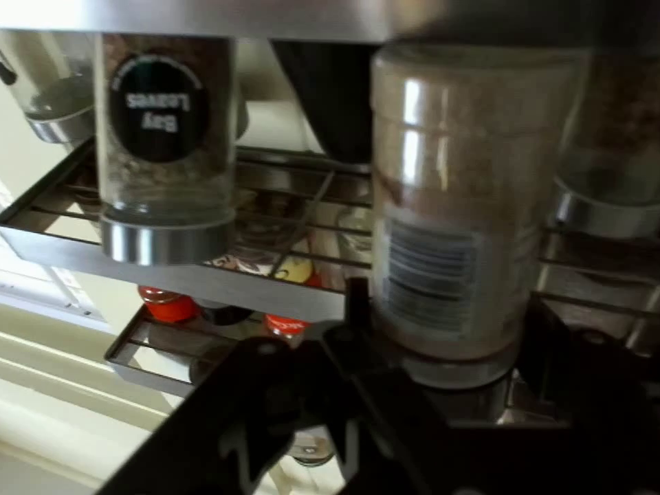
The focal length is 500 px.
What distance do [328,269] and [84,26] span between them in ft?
0.405

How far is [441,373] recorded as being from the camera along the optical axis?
5.24 inches

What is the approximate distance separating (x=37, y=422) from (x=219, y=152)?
3.852 ft

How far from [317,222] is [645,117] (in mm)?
141

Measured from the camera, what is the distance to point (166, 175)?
15.7cm

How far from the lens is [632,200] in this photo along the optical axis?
15.4 centimetres

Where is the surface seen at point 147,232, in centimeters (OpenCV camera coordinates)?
(-5.7, -0.5, 16.0)

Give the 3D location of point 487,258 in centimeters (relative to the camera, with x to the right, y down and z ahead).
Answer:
(3.7, 0.3, 11.8)

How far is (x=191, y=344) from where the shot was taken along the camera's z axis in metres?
0.357

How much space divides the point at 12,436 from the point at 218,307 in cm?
141.2

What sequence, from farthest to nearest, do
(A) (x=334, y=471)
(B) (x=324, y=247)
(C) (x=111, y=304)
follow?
(A) (x=334, y=471) → (C) (x=111, y=304) → (B) (x=324, y=247)

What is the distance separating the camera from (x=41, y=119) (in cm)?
24.6

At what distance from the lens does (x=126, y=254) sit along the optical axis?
6.46 inches

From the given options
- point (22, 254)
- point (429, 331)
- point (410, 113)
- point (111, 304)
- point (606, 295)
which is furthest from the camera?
point (111, 304)

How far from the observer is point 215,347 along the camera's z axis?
0.352 meters

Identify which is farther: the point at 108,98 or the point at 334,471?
the point at 334,471

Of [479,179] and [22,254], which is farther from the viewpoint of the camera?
[22,254]

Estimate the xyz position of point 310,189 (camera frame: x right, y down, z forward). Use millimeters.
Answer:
(-10, -30, 258)

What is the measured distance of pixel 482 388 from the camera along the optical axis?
0.441ft

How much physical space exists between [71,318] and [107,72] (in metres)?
0.702

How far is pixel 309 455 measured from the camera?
0.370 metres

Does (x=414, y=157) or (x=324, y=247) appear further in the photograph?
(x=324, y=247)

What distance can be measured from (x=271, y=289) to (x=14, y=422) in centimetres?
128.7
